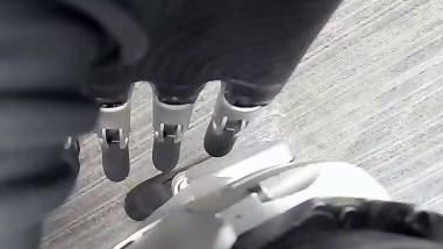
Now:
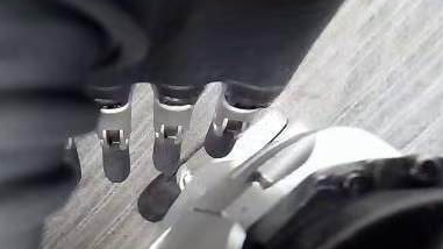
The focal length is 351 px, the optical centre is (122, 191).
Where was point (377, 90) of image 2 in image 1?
[379, 157]
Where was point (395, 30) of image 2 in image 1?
[413, 107]
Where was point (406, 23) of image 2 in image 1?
[424, 103]
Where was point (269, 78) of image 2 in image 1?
on the gripper
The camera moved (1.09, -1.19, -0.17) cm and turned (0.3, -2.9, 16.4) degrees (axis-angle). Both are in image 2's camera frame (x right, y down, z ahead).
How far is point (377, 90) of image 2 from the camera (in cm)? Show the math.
In image 1: (379, 157)
Lens distortion: small
Corrected for the turn = (379, 157) rotated by (-0.3, 2.9, -16.4) degrees = (386, 81)
Disparity in x = 386 - 377 = 9 px, too small to triangulate
Depth by eye ≈ 48.8 cm
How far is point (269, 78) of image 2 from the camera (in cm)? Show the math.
In image 1: it moves with the camera, so can't triangulate
Depth by eye ≈ 12.1 cm
